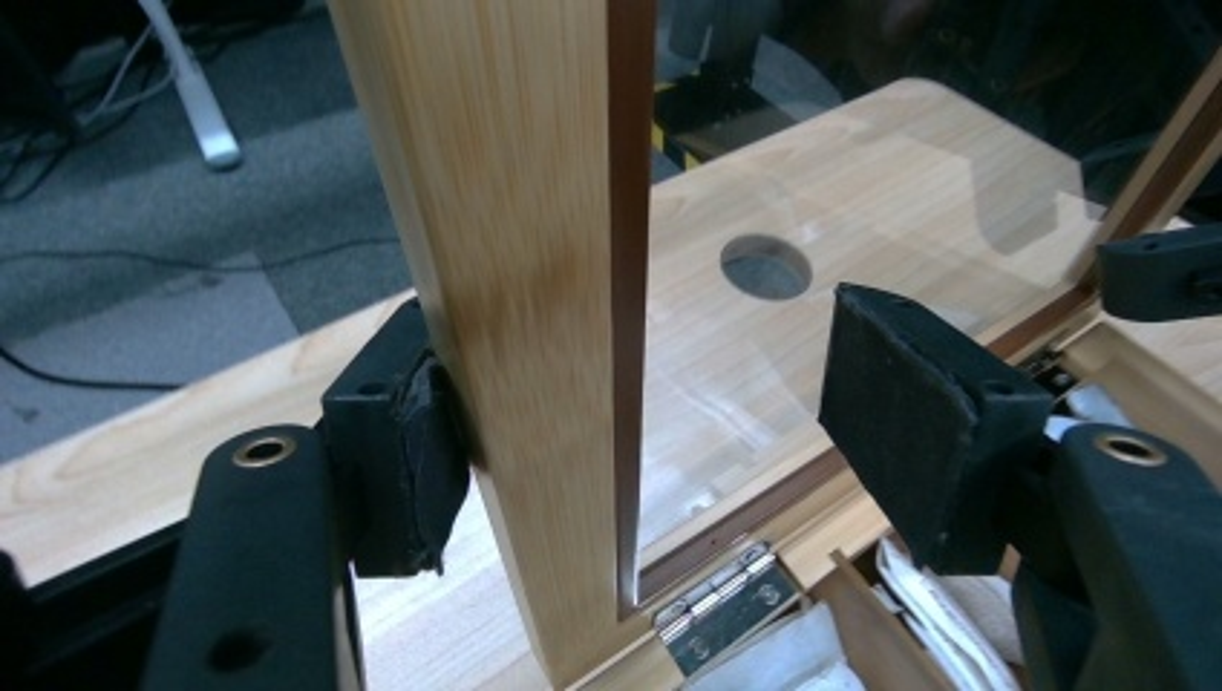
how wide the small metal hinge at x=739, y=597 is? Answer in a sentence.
I'd say 0.015 m.

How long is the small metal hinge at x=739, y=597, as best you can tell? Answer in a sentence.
It comes to about 0.036 m.

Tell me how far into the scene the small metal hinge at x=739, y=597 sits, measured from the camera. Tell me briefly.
0.160 m from the camera.

